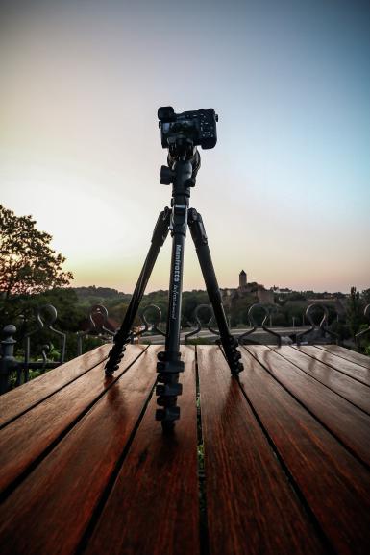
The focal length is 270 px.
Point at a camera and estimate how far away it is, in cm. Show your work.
Position in the image: (187, 127)
Edge pixels: (159, 124), (215, 130)
Size in the image = √((215 − 159)² + (130 − 124)²) = 56 px
Actual size ≈ 11.1 cm
Distance = focal length × actual size / size in the image = 270 × 11.1 / 56 = 53.5 cm
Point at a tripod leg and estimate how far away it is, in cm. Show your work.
Position in the image: (213, 291)
Edge pixels: (192, 208), (236, 372)
Size in the image = √((236 − 192)² + (372 − 208)²) = 170 px
Actual size ≈ 34.4 cm
Distance = focal length × actual size / size in the image = 270 × 34.4 / 170 = 54.6 cm
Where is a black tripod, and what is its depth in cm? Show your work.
Position in the image: (178, 229)
Edge pixels: (166, 425), (186, 140)
Size in the image = √((186 − 166)² + (425 − 140)²) = 286 px
Actual size ≈ 49.4 cm
Distance = focal length × actual size / size in the image = 270 × 49.4 / 286 = 46.6 cm
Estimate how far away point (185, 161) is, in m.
0.49
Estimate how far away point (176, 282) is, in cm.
42.7
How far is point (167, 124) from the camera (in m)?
0.54
